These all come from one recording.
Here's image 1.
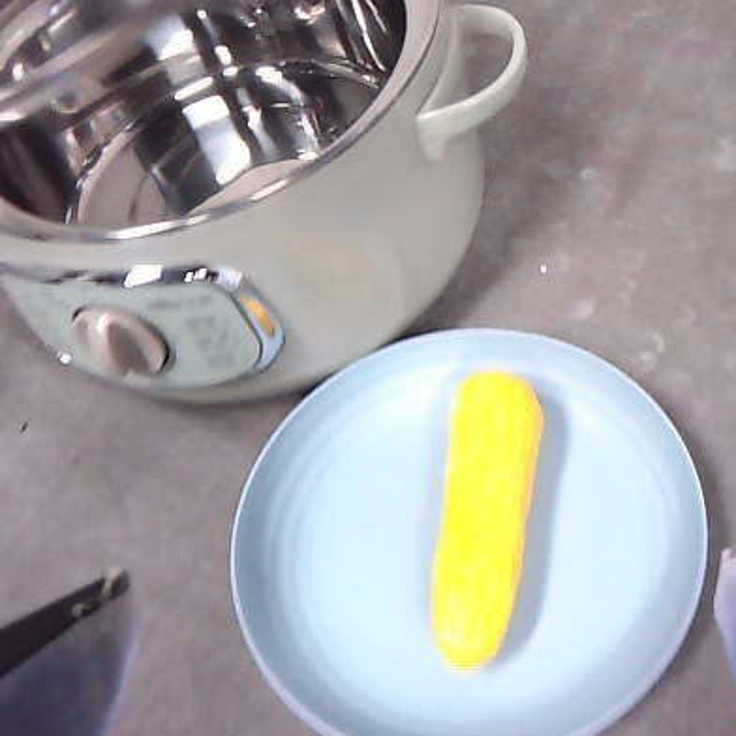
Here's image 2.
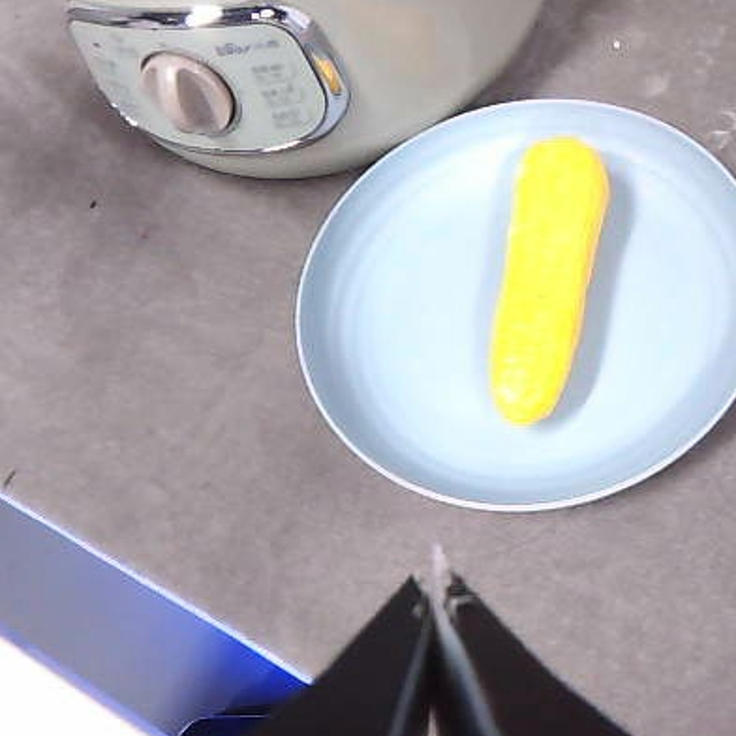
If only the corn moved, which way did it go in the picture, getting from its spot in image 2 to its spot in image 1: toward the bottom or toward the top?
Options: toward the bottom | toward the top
toward the bottom
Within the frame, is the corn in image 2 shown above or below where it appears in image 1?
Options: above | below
above
